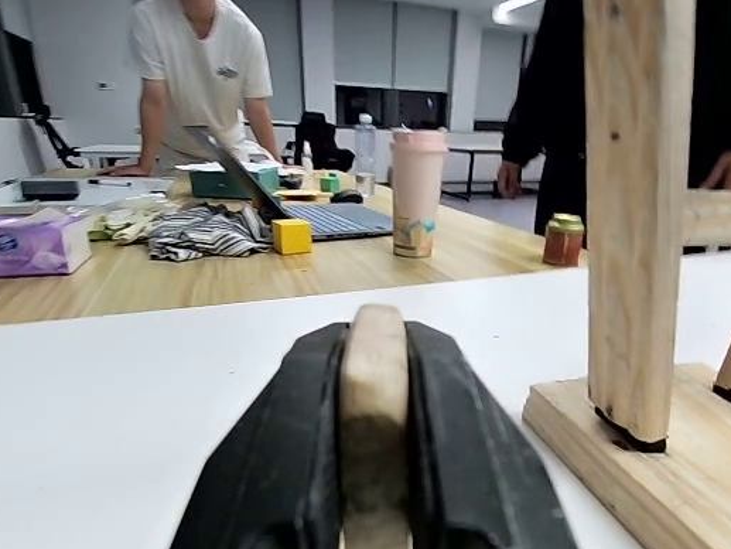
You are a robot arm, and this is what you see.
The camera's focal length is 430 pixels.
Q: Which is at a greater distance from the camera, pixel (586, 495) or pixel (669, 330)?
A: pixel (586, 495)
Q: From this vantage point, how far off is pixel (321, 289)?
A: approximately 0.428 m
Q: How far into the scene is pixel (393, 394), counting from the camera?
A: approximately 0.069 m
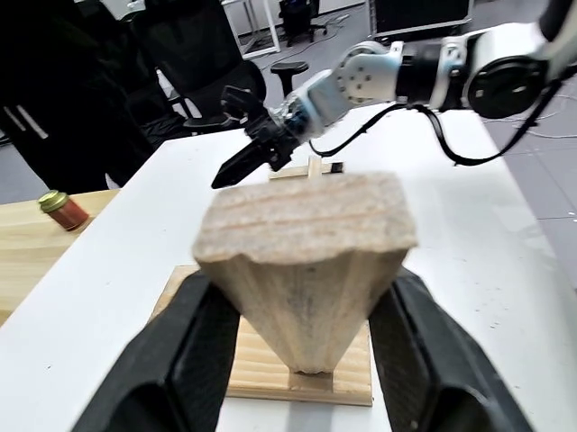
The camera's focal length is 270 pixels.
Q: Which is at a greater distance from the camera, pixel (64, 310) or pixel (132, 188)?
A: pixel (132, 188)
Q: From this vantage point, how far off is pixel (309, 210)?
A: approximately 0.065 m
Q: How far into the scene is pixel (481, 361), counting from the camera?
A: approximately 0.057 m
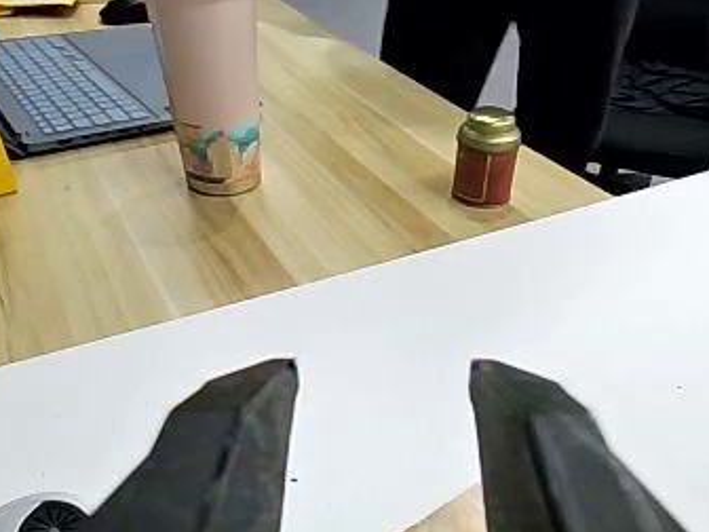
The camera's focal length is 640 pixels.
Q: Which is at a greater distance from the camera, pixel (292, 277) or pixel (294, 60)?
A: pixel (294, 60)
Q: From this vantage point, how far off is pixel (45, 231)?
A: approximately 0.500 m
Q: How far into the scene is pixel (34, 524), counting from the camera?
A: approximately 0.278 m
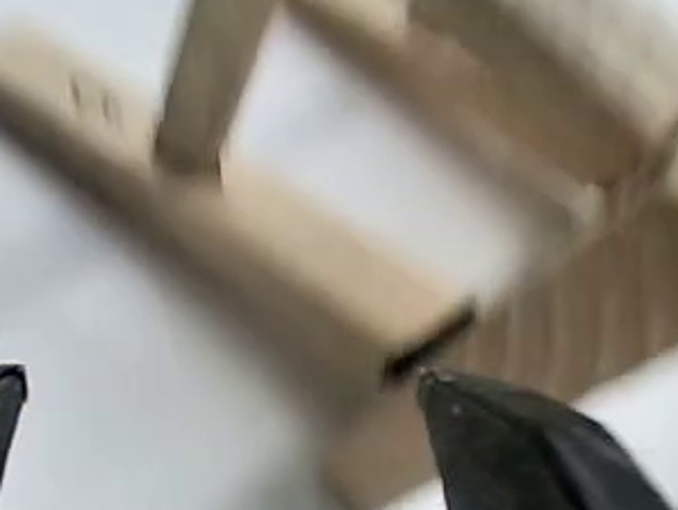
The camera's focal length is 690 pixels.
Q: From this vantage point, how far off is pixel (583, 438)?
A: approximately 0.073 m
Q: How far into the scene is pixel (624, 461), counting from the camera?
A: approximately 0.071 m
